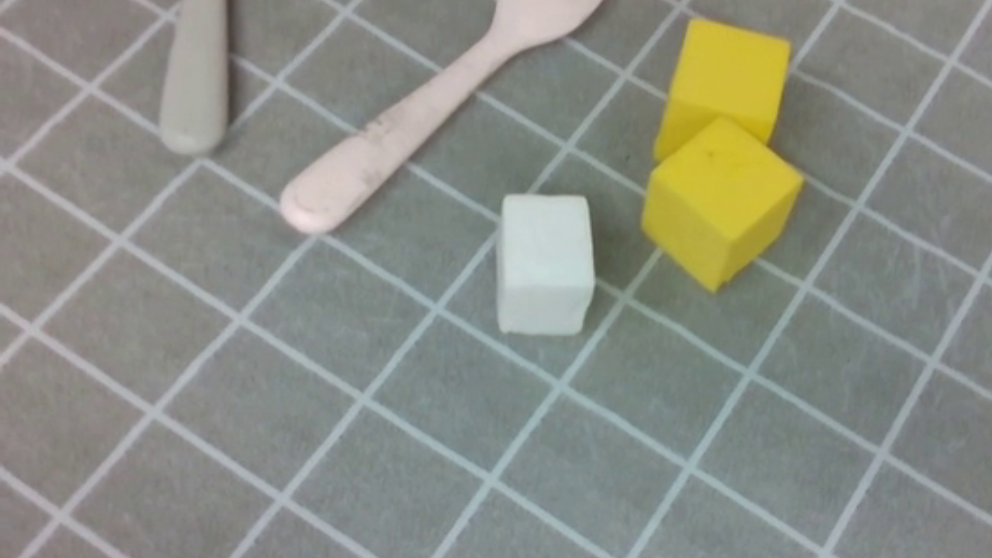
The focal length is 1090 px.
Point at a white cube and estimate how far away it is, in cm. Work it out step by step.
Pixel: (547, 230)
Edges: (545, 195), (545, 334)
Size in pixels = 334 - 195 = 139 px
Physical size ≈ 4.6 cm
Depth = focal length * physical size / size in pixels = 1090 * 4.6 / 139 = 36.1 cm
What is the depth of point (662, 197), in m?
0.357
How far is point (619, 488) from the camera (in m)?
0.344
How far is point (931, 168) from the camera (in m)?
0.408
